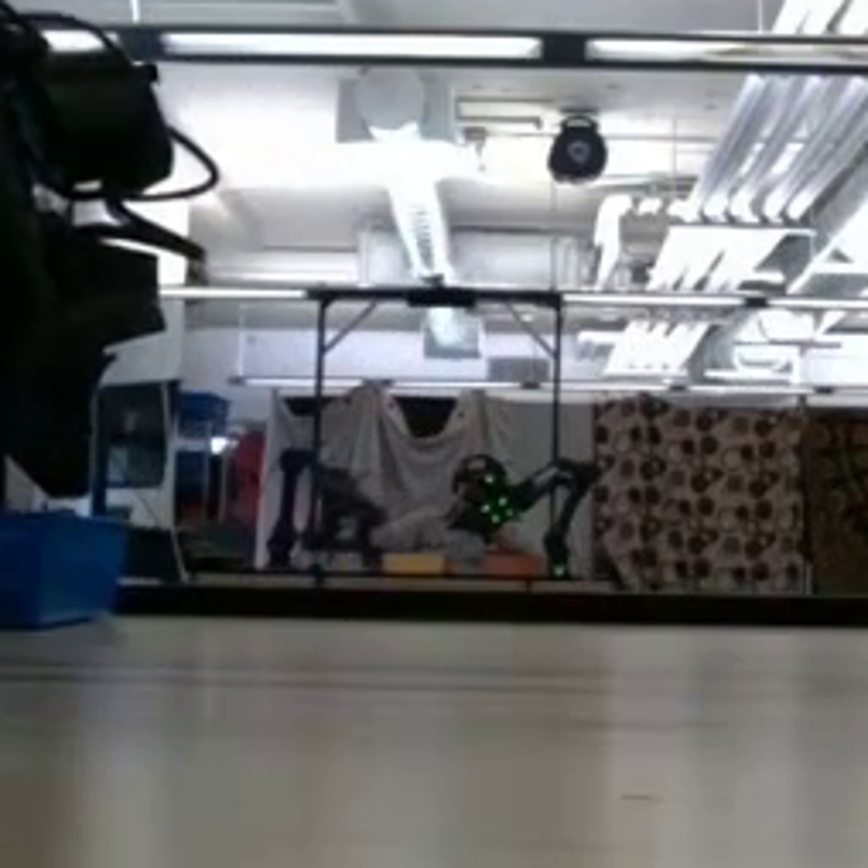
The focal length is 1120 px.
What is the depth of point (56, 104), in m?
0.562
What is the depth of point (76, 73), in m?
0.587
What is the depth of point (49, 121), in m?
0.569
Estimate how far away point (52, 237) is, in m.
0.571
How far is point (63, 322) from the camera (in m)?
0.499
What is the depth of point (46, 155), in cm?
57.1
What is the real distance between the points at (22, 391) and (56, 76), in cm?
16.7
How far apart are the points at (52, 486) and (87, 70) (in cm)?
22.3
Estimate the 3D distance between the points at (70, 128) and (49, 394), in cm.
13.5
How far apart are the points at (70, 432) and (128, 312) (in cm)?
9.1
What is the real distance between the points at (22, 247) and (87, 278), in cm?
3.6
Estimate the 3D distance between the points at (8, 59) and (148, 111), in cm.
7.4
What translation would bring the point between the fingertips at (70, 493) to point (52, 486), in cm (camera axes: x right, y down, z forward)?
-0.9, -0.4, 0.0
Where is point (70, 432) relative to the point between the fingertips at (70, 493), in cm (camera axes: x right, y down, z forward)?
0.8, -3.2, -2.1
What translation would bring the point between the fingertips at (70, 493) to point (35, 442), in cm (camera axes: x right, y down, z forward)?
-0.5, -2.7, -3.2
